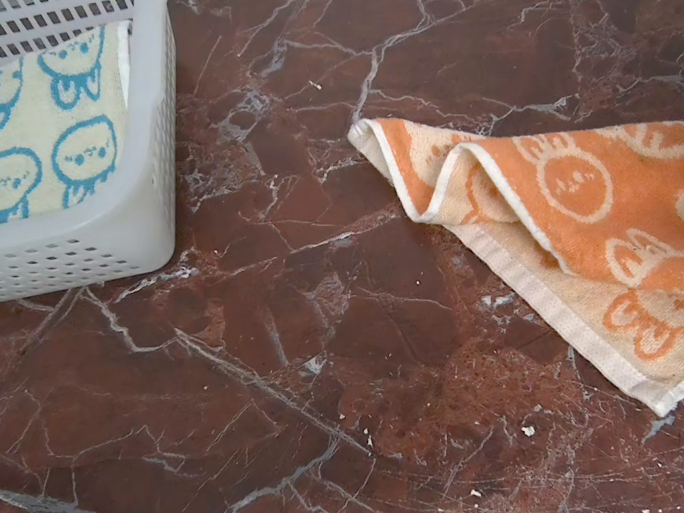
What's the camera's distance to point (258,113)?
Answer:
0.364 meters.
Distance of point (544,150) from the lens?
Answer:
0.281 meters.
Please tell me the depth of point (551,287) as seen from the camera.
Answer:
0.269 meters.
Does point (90,386) fall at a range of less than 0.7 meters from the camera?
Answer:
Yes.
